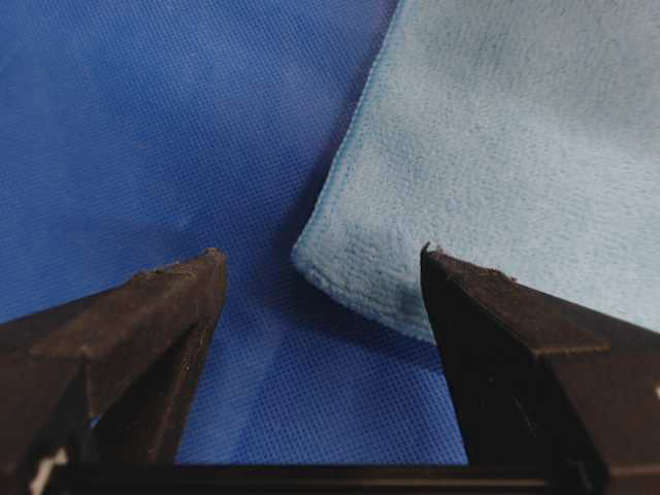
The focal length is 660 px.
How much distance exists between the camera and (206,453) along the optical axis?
0.158 metres

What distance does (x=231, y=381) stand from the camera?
163 mm

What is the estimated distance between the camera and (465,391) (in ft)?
0.439

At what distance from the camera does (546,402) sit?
0.304 ft

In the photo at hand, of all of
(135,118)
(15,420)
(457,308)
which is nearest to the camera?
(15,420)

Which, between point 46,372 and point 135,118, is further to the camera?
point 135,118

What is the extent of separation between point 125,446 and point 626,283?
0.118m

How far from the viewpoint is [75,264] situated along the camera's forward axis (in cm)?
17.1

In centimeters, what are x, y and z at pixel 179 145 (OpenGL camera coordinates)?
(-3.8, 2.7, -17.9)

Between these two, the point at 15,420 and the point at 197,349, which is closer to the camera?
the point at 15,420

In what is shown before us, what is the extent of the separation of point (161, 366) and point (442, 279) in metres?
0.063

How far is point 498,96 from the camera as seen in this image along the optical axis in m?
0.173

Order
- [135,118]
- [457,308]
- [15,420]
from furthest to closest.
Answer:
[135,118] → [457,308] → [15,420]

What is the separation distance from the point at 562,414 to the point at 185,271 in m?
0.082

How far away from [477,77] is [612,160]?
0.040m

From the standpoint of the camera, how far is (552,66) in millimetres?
174

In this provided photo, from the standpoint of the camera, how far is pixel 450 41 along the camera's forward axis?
179 mm

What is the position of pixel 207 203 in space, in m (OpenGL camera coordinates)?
(-0.029, 0.011, -0.175)

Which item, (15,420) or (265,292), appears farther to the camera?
(265,292)

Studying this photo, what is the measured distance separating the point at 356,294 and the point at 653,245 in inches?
2.85

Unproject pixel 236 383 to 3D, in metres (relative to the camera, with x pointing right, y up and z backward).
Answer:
(-0.020, -0.035, -0.162)

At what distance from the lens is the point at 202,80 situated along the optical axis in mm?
184

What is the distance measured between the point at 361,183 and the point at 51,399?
0.101 meters
